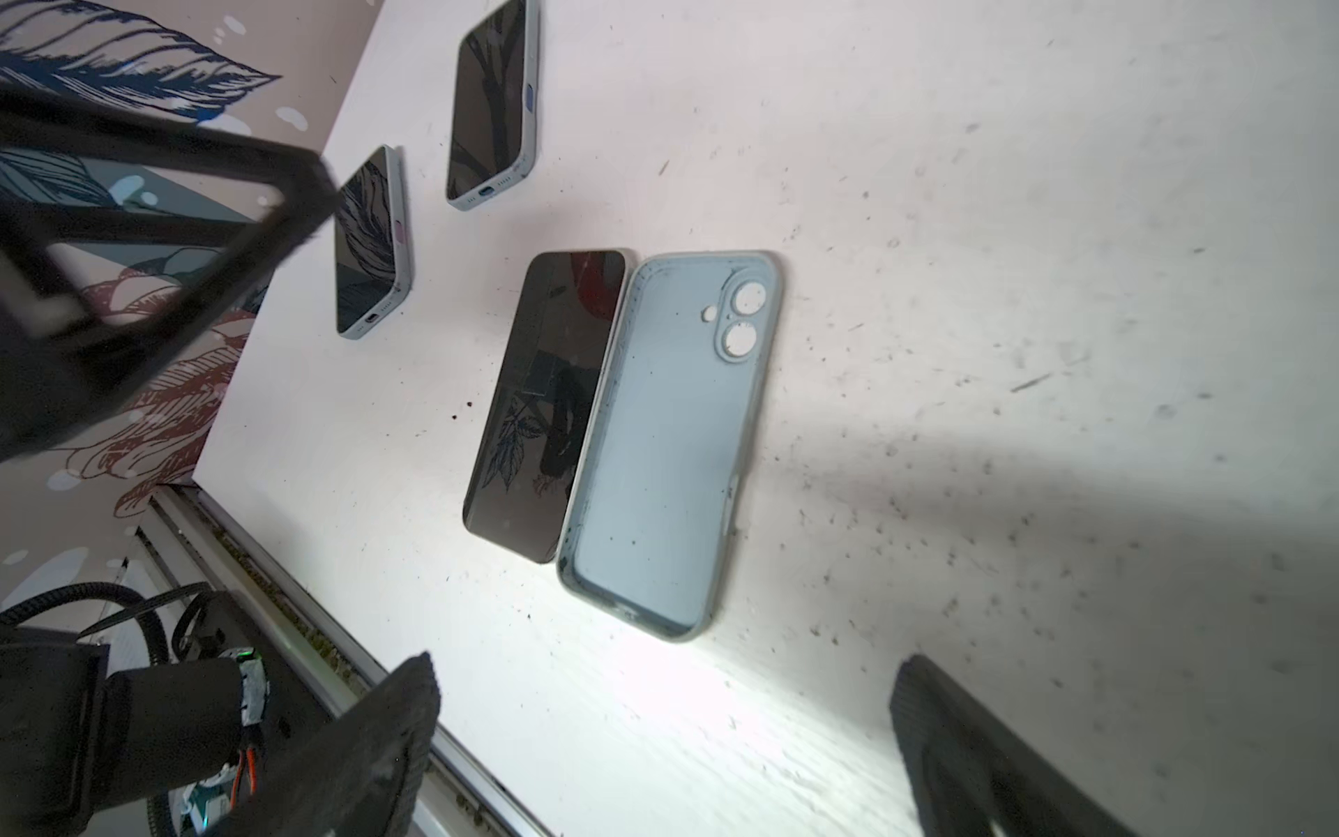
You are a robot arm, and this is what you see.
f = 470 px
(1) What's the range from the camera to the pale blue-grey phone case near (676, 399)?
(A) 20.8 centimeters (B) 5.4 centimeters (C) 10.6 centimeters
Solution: (A) 20.8 centimeters
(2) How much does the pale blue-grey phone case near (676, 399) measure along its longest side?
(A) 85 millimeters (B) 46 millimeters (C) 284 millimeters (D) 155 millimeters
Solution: (D) 155 millimeters
